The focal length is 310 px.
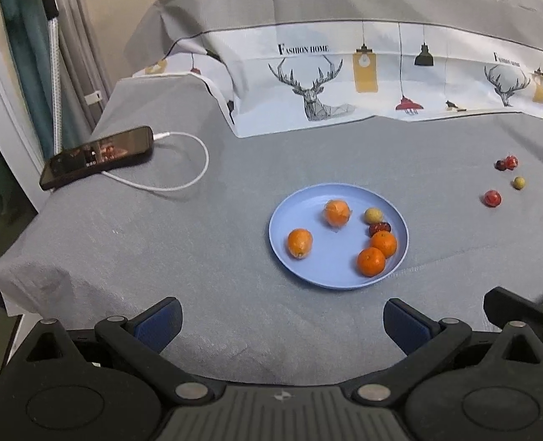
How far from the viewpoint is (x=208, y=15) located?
0.608 metres

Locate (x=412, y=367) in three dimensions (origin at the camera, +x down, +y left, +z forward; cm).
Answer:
(3.7, -3.5, 6.5)

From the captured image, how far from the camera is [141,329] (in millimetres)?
98

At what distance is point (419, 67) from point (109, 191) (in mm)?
757

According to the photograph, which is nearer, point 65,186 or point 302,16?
point 65,186

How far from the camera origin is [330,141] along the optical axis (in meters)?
0.616

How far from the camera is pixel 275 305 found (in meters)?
0.359

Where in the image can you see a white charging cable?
(174, 189)

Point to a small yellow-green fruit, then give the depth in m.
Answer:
[373, 215], 0.437 m

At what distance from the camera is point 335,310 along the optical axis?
357 millimetres

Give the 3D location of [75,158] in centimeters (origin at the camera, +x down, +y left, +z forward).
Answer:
(-8.1, 25.6, 34.1)

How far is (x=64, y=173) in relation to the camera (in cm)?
32.0

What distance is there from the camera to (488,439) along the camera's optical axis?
1.41 inches

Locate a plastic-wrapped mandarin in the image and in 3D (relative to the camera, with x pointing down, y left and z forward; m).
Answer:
(337, 211), at (-0.012, -0.093, 0.430)

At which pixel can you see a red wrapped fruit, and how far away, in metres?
(492, 198), 0.438 metres

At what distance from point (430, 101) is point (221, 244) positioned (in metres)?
0.665

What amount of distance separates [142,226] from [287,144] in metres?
0.394

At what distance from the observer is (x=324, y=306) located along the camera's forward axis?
0.361 metres

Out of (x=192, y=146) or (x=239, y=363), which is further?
(x=192, y=146)

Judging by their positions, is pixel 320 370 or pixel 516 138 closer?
pixel 320 370

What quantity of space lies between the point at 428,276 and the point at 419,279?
0.014 meters
